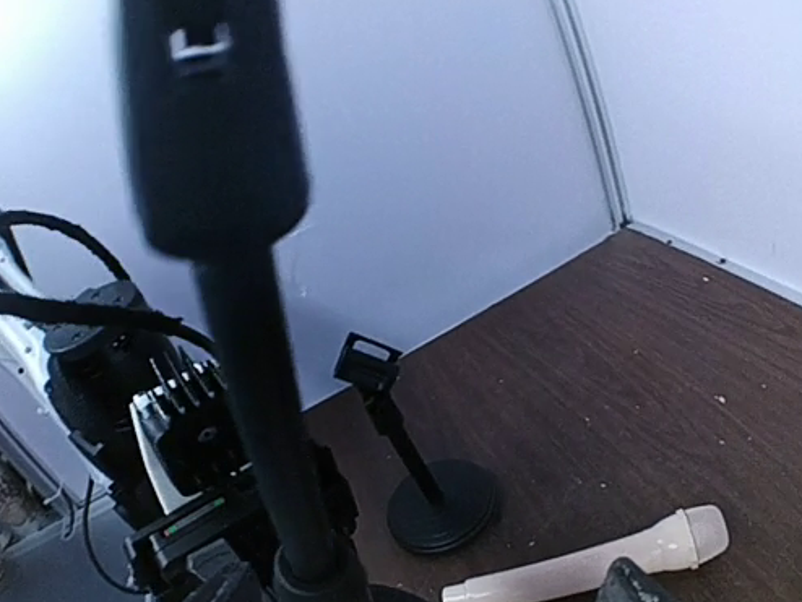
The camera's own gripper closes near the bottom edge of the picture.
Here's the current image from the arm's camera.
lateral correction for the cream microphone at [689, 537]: right
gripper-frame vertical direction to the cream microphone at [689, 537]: down
